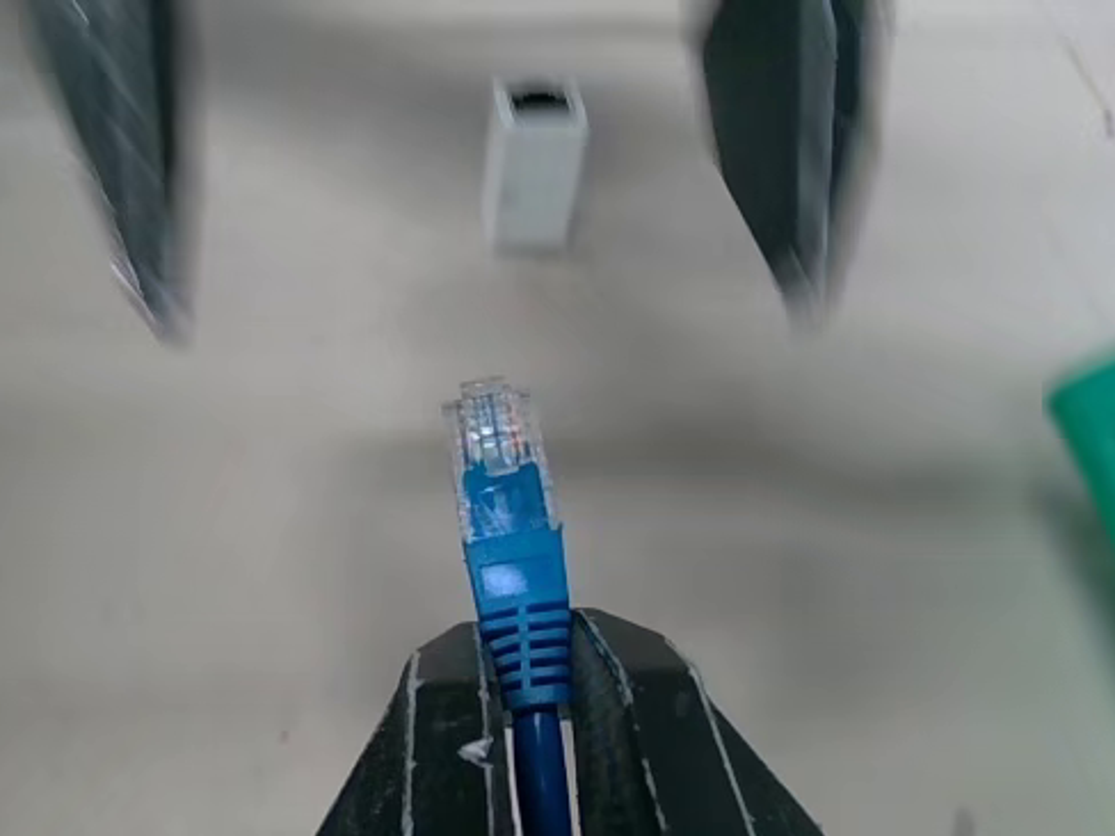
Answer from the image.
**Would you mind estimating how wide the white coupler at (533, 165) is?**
That'd be about 2.0 cm.

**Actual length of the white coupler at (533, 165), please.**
Estimated 3.6 cm.

